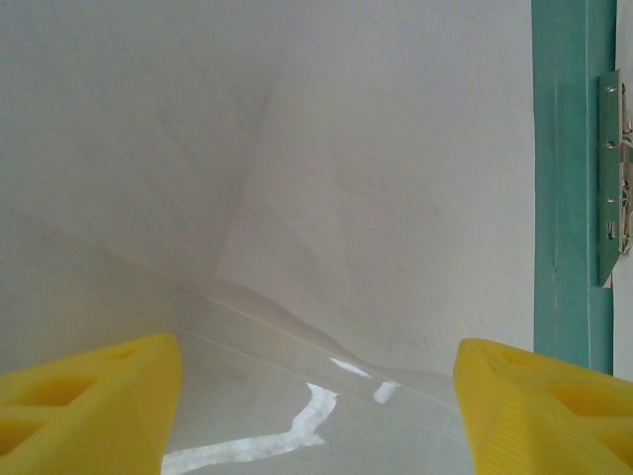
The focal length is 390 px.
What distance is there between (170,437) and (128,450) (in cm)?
2.8

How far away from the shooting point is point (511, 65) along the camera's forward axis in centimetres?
14.8

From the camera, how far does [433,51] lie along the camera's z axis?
13.0 centimetres

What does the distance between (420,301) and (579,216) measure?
0.320ft

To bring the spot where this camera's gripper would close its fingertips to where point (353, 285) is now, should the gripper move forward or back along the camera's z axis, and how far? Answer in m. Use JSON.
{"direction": "forward", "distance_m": 0.025}

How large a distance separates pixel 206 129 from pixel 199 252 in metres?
0.031

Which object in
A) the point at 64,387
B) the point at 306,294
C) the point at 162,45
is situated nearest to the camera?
the point at 64,387

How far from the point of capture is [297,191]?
10.9 cm

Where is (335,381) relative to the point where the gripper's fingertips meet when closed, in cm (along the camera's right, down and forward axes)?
(0.5, 1.5, 2.4)

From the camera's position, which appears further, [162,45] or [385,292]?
[385,292]

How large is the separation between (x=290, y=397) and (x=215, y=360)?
2.6cm

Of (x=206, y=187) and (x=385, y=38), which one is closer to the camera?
(x=206, y=187)

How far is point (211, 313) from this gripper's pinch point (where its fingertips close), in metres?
0.030

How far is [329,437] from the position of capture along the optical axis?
0.119 meters

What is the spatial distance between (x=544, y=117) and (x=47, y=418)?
0.605ft

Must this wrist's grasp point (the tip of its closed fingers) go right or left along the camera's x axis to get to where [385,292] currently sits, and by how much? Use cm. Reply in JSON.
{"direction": "right", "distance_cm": 2.2}

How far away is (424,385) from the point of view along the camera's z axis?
13.6cm

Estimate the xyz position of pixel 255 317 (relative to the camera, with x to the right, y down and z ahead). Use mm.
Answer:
(-16, 22, 106)

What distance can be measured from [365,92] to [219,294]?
7.3 cm

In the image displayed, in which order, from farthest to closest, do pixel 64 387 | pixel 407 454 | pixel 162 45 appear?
pixel 407 454, pixel 162 45, pixel 64 387

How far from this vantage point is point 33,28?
0.080 m

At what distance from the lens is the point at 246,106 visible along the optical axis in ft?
0.333

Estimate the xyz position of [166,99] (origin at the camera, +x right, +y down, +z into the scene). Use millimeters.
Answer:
(-36, -33, 93)

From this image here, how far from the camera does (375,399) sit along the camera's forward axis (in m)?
0.126

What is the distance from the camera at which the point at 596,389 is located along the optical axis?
0.222 feet

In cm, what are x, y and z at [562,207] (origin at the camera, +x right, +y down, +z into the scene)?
(10.8, -1.2, 16.7)

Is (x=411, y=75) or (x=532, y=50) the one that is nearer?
(x=411, y=75)
